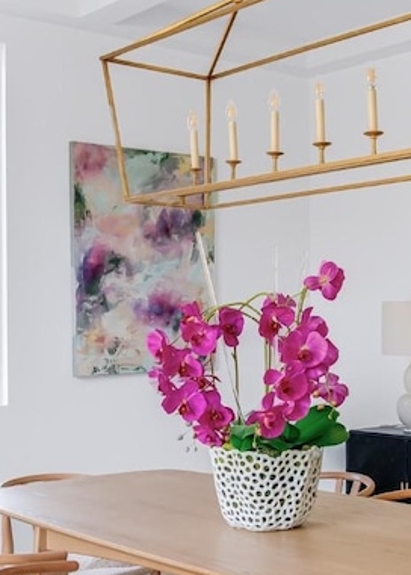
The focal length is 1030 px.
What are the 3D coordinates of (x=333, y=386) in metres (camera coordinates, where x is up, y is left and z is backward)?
(-0.26, -0.33, -2.66)

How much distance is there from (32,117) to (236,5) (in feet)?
8.43

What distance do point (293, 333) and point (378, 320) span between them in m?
3.26

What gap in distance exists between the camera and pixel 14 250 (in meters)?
5.03

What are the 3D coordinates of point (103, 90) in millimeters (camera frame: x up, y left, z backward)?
(1005, 515, -5364)

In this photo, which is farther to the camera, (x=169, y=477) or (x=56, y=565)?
(x=169, y=477)

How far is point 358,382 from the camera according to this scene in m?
5.99

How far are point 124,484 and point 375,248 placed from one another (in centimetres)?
277

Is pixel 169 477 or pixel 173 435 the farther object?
pixel 173 435

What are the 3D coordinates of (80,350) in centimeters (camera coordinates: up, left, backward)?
(-31, 62, -520)

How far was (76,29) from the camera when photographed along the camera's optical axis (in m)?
5.29

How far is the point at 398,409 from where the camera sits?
5126mm

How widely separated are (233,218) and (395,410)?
1.42 m

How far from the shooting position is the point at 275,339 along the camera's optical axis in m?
2.75

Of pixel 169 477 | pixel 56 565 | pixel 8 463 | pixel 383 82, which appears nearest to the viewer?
pixel 56 565

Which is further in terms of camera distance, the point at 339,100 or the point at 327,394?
the point at 339,100

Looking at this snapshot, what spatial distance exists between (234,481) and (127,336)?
8.79 ft

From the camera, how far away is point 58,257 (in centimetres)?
517

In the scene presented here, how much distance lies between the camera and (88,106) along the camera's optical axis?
5.32 m

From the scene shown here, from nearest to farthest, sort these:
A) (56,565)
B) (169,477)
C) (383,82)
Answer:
1. (56,565)
2. (169,477)
3. (383,82)

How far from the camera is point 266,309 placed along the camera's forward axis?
271cm

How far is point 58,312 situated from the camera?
517 cm

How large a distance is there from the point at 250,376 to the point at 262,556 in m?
3.52
